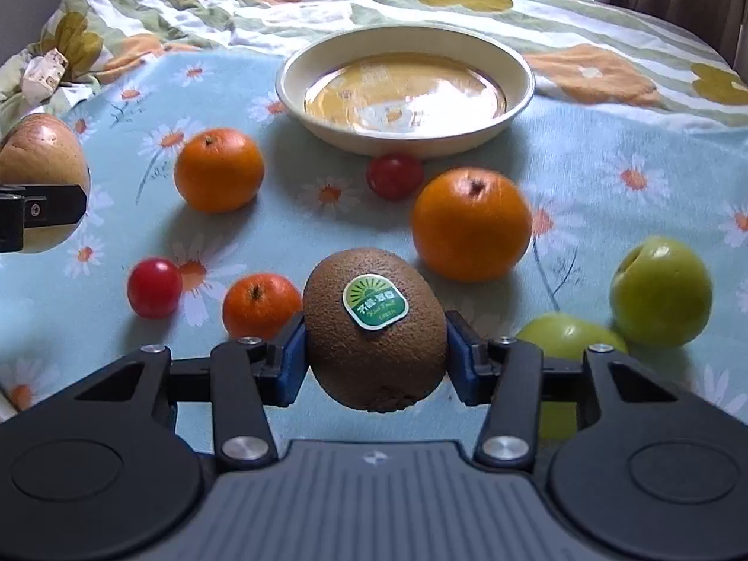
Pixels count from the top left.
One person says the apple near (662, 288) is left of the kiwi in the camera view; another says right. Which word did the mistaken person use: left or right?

left

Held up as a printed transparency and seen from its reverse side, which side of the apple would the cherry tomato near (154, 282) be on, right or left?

right

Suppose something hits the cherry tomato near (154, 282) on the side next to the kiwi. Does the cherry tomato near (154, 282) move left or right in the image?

left

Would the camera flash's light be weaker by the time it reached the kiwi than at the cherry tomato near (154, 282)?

no

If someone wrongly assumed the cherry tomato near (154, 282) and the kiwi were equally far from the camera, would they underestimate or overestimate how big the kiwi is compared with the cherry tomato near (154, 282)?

overestimate

